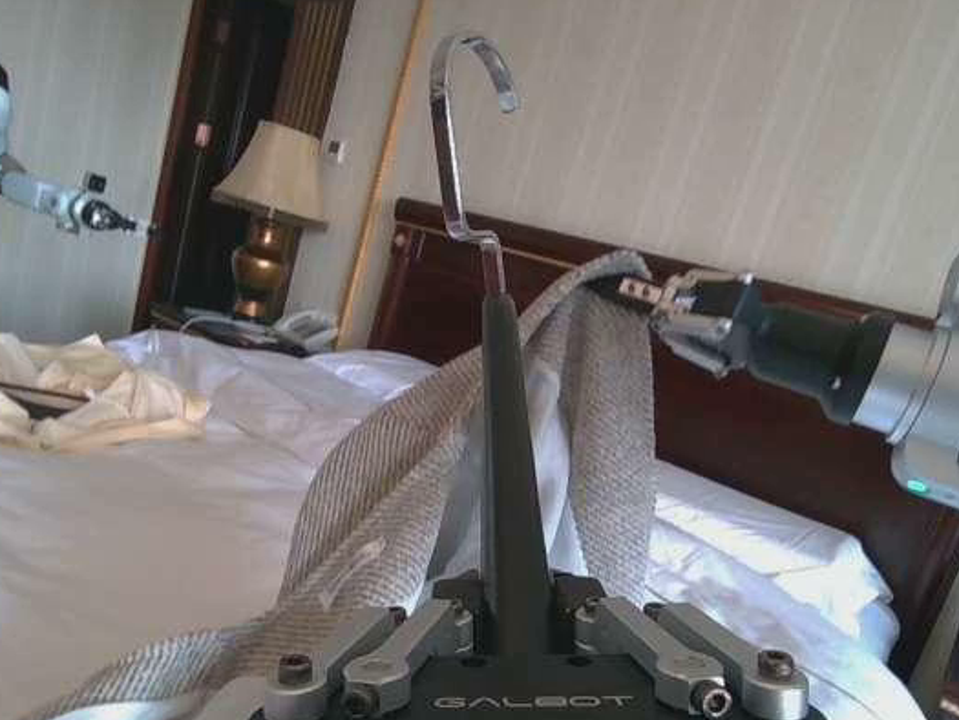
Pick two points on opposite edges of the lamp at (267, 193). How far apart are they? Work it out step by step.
Actual size ≈ 62.7 cm
Opposite edges: (262, 121), (274, 294)
Apparent size = √((274 - 262)² + (294 - 121)²) = 173 px
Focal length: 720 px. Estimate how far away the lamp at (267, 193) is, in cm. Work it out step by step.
Depth = focal length · actual size / apparent size = 720 · 62.7 / 173 = 260.9 cm
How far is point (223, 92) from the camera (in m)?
3.580
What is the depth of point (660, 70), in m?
2.049
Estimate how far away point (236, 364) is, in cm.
165.5
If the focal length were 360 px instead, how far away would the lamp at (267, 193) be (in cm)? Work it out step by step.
Depth = focal length · actual size / apparent size = 360 · 62.7 / 173 = 130.5 cm
